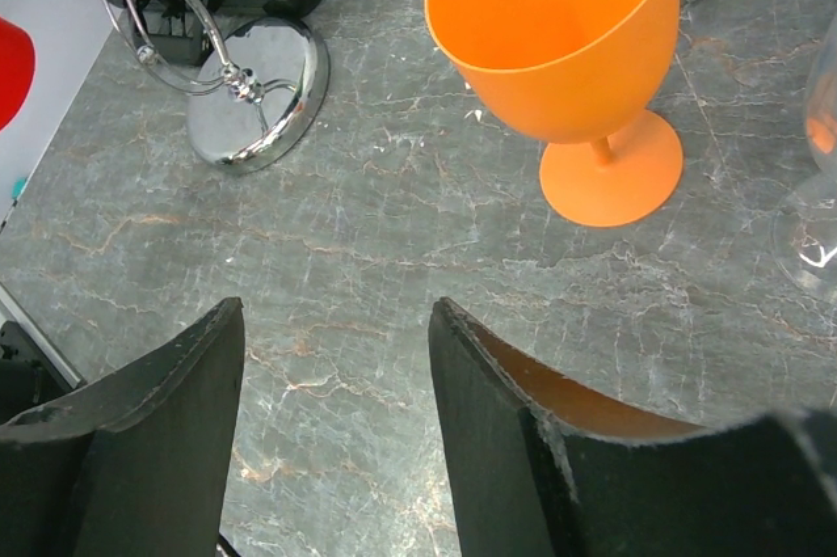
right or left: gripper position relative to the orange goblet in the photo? Left
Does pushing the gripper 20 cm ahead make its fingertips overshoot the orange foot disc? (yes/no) Yes
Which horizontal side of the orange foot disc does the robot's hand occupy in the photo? Left
